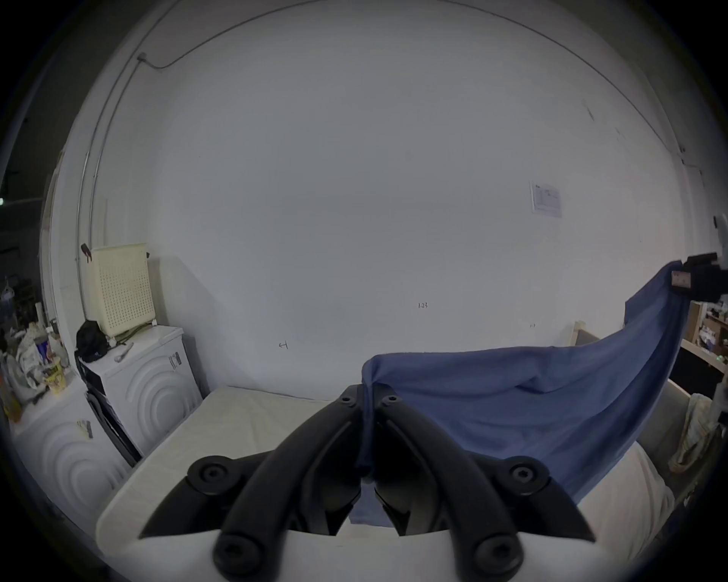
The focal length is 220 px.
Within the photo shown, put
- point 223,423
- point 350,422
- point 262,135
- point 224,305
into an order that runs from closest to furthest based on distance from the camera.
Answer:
1. point 350,422
2. point 223,423
3. point 262,135
4. point 224,305

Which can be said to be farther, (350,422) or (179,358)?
(179,358)

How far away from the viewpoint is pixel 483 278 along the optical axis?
2.815 ft

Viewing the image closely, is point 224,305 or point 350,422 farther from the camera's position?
point 224,305

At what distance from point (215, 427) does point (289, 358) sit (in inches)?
19.31

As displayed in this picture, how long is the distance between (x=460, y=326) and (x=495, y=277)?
0.271 meters

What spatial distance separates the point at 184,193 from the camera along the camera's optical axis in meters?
0.847

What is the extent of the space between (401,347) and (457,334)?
262mm

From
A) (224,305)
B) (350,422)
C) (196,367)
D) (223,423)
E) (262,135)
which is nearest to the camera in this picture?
(350,422)

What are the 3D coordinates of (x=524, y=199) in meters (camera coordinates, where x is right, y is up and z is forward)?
(0.747, 0.433, 0.771)

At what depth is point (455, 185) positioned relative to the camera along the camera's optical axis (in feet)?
2.582

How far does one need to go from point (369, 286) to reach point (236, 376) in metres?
0.919

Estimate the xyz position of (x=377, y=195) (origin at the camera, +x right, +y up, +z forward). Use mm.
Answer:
(52, 388, 816)

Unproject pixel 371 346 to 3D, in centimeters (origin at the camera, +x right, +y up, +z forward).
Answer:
(3.0, -24.6, 94.2)

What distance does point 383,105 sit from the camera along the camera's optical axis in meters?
0.722

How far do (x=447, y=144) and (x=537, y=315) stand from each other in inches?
36.71

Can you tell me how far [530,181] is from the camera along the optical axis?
0.748 meters

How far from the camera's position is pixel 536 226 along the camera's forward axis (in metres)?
0.791

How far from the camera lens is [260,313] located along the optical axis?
0.948 m

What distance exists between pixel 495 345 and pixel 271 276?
1106 mm

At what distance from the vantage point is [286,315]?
940mm

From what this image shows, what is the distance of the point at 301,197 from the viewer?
0.832m

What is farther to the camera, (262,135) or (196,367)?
(196,367)
